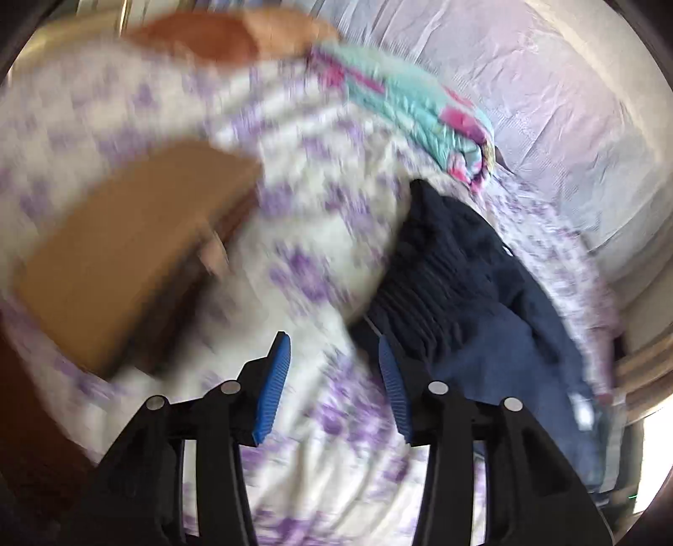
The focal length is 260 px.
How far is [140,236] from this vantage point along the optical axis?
92mm

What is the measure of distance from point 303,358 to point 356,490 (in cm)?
8.7

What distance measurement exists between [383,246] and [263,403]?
180 millimetres

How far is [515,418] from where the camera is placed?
54 mm

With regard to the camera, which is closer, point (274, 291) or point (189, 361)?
point (189, 361)

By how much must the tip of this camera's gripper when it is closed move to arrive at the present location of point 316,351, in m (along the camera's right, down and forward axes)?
(-0.010, 0.009, 0.014)

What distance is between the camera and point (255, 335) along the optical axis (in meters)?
0.13

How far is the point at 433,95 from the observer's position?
373mm

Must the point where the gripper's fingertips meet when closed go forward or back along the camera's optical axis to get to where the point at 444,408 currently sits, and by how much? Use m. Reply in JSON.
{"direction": "back", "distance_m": 0.067}

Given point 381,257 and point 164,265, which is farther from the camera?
point 381,257

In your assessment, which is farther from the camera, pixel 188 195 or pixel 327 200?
pixel 327 200

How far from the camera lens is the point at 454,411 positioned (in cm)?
6.2

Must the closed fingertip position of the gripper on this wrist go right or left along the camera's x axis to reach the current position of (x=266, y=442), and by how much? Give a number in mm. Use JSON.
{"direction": "left", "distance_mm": 34}

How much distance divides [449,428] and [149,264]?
4.85 inches

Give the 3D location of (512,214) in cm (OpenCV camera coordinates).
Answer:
(50.4, -17.4, 59.2)

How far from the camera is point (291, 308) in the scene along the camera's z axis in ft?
0.50

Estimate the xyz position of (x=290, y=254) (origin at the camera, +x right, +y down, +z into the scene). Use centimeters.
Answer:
(-3.0, -1.5, 17.4)

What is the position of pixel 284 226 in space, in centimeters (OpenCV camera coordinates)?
(-3.7, -3.7, 18.7)

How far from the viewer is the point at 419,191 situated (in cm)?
29.6

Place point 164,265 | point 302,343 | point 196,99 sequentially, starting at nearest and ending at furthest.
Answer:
point 164,265 < point 302,343 < point 196,99

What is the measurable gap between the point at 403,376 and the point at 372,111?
1.532 ft

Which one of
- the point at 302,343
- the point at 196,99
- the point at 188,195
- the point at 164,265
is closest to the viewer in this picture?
the point at 164,265

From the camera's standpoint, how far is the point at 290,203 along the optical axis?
202 mm

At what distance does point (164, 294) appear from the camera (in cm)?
9.5

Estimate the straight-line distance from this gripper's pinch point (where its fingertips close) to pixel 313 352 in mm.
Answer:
20

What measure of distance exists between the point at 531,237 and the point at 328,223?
0.72 metres

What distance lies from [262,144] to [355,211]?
0.371ft
